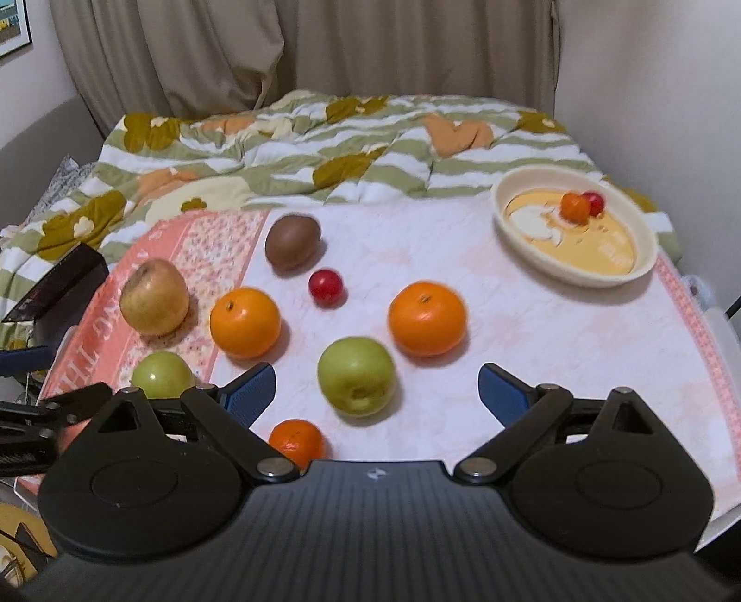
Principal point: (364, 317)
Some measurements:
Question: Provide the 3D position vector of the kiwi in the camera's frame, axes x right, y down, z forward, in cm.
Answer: (-7.7, -4.1, 31.9)

